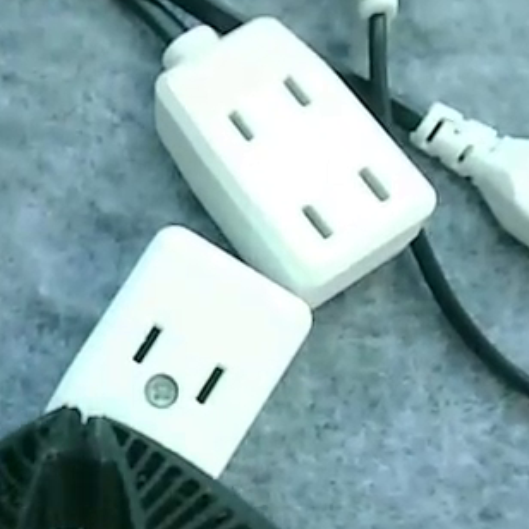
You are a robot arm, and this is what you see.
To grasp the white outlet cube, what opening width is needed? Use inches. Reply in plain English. Probably around 1.1 inches.
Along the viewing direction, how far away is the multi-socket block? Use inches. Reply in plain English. About 5.0 inches from the camera.
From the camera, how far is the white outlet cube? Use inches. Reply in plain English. The depth is 4.5 inches.
